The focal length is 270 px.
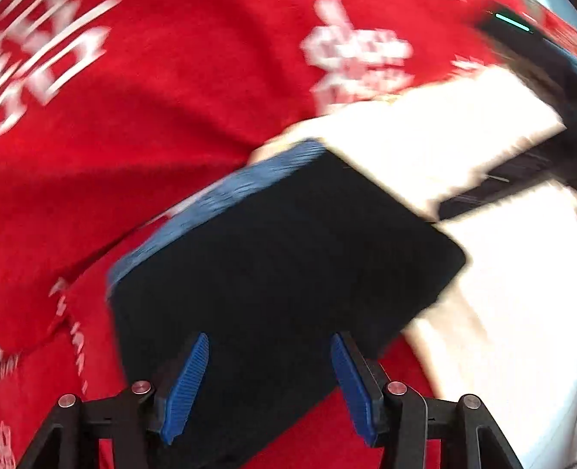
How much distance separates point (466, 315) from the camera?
0.210 m

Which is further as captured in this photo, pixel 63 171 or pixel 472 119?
pixel 472 119

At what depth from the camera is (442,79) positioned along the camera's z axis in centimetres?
42.1

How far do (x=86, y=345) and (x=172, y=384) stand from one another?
1.102 feet

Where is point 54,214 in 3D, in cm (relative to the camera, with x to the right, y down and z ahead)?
(-26.9, -3.4, 22.0)

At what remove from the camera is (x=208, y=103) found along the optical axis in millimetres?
258

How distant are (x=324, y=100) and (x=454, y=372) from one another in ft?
1.142

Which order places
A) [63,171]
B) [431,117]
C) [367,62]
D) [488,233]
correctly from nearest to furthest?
1. [63,171]
2. [488,233]
3. [367,62]
4. [431,117]

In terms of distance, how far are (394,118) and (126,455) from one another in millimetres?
491

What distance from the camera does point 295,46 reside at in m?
0.264

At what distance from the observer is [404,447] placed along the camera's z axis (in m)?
0.046

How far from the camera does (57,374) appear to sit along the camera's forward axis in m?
0.250

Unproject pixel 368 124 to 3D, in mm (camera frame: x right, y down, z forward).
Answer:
(128, -176, 385)

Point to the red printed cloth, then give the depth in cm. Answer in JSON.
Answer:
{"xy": [104, 197], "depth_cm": 24.7}

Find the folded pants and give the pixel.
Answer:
(276, 283)

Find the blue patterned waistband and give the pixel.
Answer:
(220,197)

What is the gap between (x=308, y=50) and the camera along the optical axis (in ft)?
0.895

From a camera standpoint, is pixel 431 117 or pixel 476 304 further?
pixel 431 117

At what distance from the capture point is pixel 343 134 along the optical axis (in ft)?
1.186

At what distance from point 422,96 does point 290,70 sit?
31.0cm
